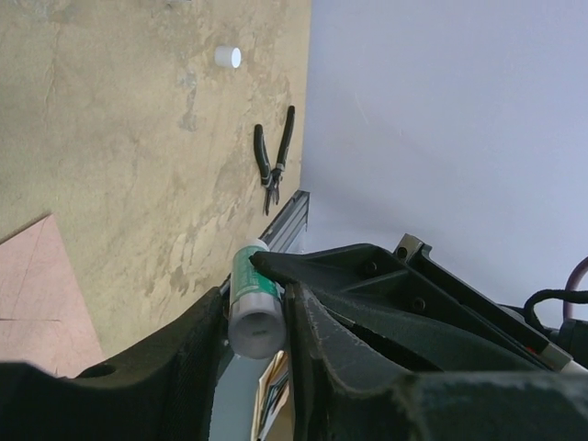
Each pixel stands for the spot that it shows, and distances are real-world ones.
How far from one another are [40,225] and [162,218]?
0.440 ft

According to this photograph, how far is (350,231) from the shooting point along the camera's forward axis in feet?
2.788

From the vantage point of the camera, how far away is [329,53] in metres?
0.681

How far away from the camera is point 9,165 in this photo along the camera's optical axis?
0.222 m

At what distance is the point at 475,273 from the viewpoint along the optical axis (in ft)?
2.575

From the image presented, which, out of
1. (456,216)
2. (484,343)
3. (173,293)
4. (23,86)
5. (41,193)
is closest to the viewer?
(484,343)

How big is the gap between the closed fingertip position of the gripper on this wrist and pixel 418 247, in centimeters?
9.7

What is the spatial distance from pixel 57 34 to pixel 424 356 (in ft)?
0.873

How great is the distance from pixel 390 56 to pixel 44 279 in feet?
1.954

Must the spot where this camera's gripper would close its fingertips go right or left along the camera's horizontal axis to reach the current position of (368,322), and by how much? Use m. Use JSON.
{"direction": "right", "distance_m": 0.042}

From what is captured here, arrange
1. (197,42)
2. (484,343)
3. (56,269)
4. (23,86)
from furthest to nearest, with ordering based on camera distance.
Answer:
(197,42) → (56,269) → (23,86) → (484,343)

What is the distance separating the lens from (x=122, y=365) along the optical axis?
7.2cm

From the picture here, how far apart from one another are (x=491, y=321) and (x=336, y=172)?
631 millimetres

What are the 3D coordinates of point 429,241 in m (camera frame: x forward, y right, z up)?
(0.791, 0.268, -0.041)

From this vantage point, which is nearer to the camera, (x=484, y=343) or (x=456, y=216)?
(x=484, y=343)

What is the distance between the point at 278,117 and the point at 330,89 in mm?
159

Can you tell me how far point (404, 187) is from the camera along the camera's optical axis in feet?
2.476

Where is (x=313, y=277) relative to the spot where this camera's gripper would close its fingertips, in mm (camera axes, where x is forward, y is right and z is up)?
(14, 21, 2)

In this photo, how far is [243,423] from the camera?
2.603ft

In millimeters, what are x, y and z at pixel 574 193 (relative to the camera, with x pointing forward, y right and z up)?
(650, 455, 44)

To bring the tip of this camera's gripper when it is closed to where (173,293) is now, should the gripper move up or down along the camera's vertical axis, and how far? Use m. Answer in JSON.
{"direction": "down", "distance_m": 0.055}

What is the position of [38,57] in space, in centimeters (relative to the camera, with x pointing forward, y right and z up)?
(22.4, -14.9, 9.5)

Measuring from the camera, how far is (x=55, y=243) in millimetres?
264

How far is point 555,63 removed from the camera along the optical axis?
1.902ft

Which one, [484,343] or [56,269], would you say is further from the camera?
[56,269]

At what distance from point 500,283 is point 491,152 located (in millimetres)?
268

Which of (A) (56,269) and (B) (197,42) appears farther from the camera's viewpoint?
(B) (197,42)
